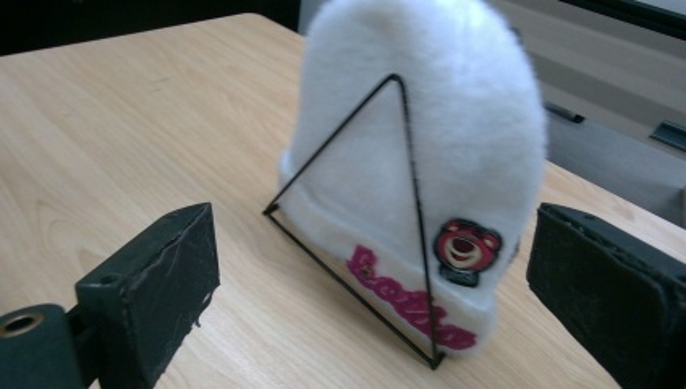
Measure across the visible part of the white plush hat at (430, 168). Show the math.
Real span: about 15.5 cm
Opposite edges: (294, 138), (535, 192)
Apparent span = sqrt((535 - 294)^2 + (192 - 138)^2) = 247 px
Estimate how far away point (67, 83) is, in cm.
42.2
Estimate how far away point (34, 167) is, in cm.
32.1
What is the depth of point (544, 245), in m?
0.086
